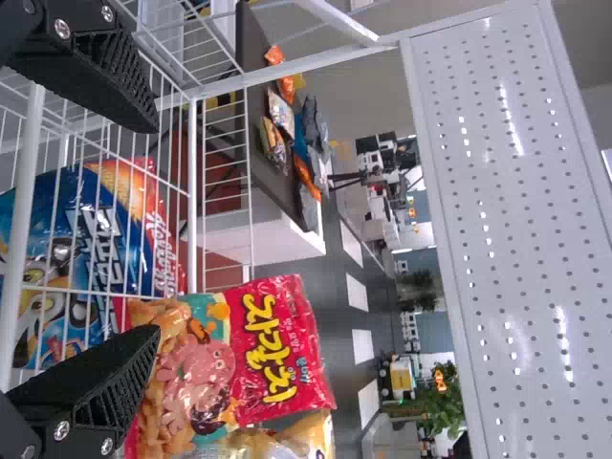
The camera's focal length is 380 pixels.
d(point (275, 158), the red bag near (273, 355)) (cm): 105
point (311, 136)–point (537, 368) distance (cm): 147
point (300, 346) range from camera (cm): 46
depth of the red bag near (273, 355) (cm): 44
